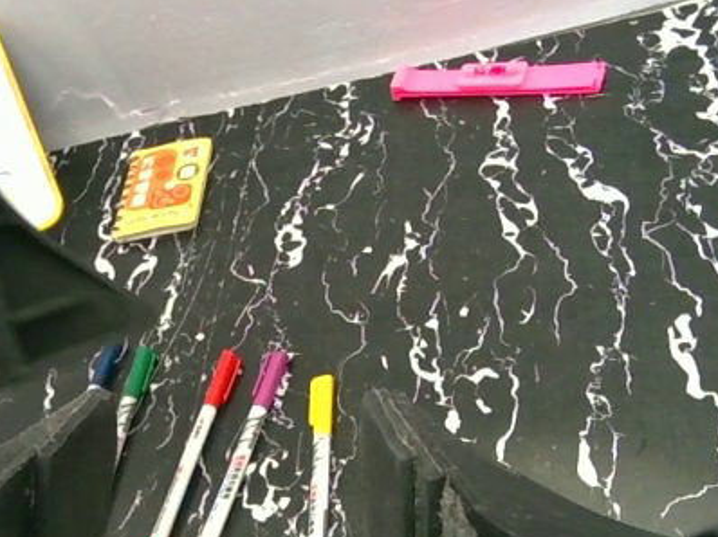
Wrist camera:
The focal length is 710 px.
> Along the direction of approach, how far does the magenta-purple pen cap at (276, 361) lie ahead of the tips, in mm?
197 millimeters
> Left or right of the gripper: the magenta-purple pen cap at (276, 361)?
right
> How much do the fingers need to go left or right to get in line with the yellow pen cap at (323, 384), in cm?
right 4.1 centimeters
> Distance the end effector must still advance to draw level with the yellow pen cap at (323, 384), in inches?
6.7 inches
